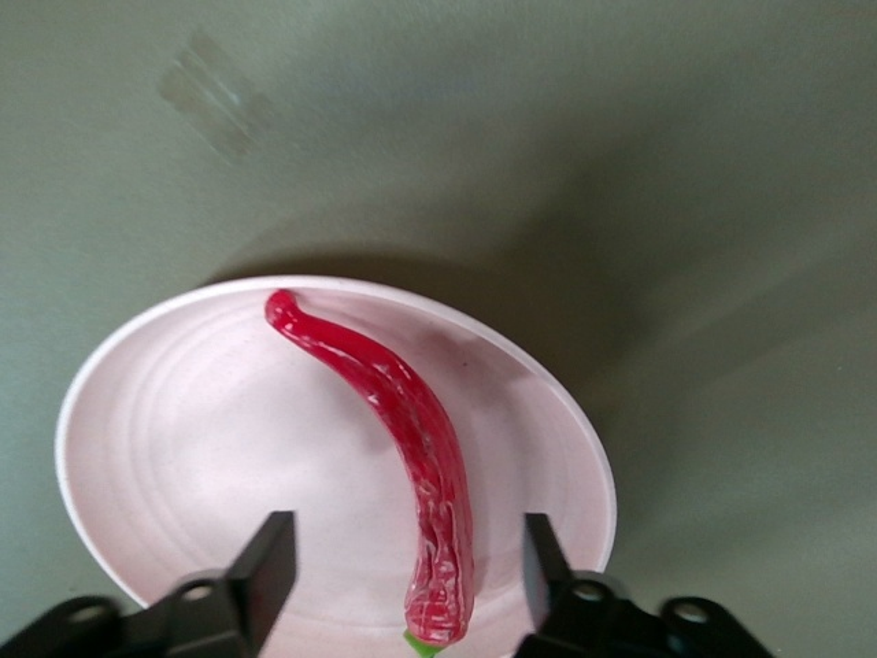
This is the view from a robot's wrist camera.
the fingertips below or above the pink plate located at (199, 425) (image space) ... Below.
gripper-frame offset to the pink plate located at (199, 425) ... 7.8 centimetres to the left, then 2.7 centimetres up, then 3.0 centimetres forward.
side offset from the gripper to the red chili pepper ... 0.9 centimetres to the right.
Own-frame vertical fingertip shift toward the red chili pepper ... Down.
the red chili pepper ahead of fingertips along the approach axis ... 3.0 centimetres.
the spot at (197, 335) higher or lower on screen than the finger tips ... Higher.
